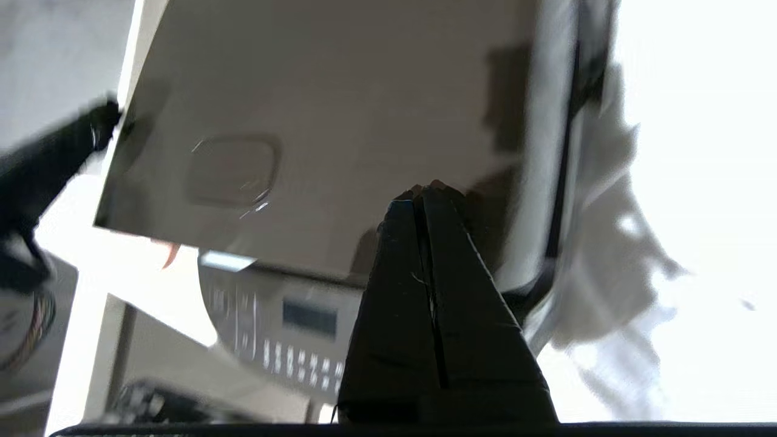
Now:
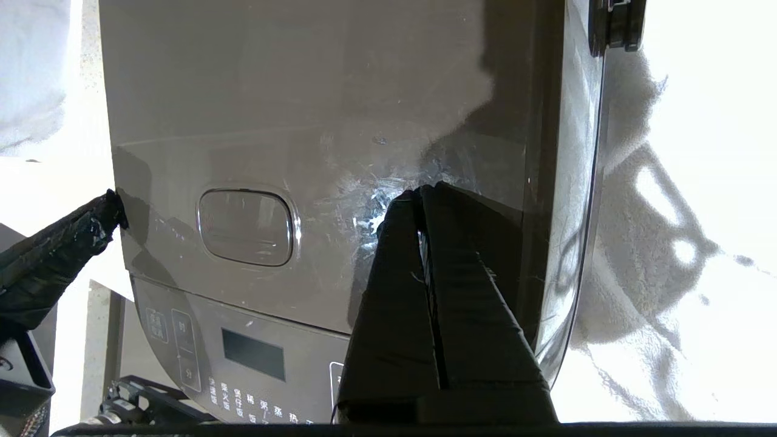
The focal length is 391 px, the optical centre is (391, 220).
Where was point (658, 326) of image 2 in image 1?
[631, 331]
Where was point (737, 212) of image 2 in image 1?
[688, 237]
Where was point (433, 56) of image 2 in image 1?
[468, 103]
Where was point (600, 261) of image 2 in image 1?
[580, 275]
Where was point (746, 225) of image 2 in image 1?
[696, 248]
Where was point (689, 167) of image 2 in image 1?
[652, 201]
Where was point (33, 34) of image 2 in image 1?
[97, 65]
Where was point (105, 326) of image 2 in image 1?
[116, 334]
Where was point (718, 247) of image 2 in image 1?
[675, 266]
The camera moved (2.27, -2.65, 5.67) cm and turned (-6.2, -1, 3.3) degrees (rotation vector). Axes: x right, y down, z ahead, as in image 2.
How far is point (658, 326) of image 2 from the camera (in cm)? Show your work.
In image 1: (631, 331)
Lens distortion: small
Corrected for the turn = (631, 331) rotated by (6.2, 1, -3.3) degrees = (640, 274)
Disparity in y = 274 − 326 = -52 px
Pixels from centre = 274 − 220 = 54 px
Depth = (focal length × move down − pixels from centre × move ahead) ÷ disparity = (391 × (-2.65) − 54 × 5.67) ÷ (-52) = (-1036.15 − 306.18) ÷ (-52) = -1342.33 ÷ (-52) = 25.8 cm
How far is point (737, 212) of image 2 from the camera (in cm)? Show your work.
In image 1: (688, 237)
Lens distortion: small
Corrected for the turn = (688, 237) rotated by (6.2, 1, -3.3) degrees = (699, 177)
Disparity in x = 699 − 737 = -38 px
Pixels from centre = 699 − 391 = 308 px
Depth = (focal length × move right − pixels from centre × move ahead) ÷ disparity = (391 × 2.27 − 308 × 5.67) ÷ (-38) = (887.57 − 1746.36) ÷ (-38) = -858.79 ÷ (-38) = 22.6 cm
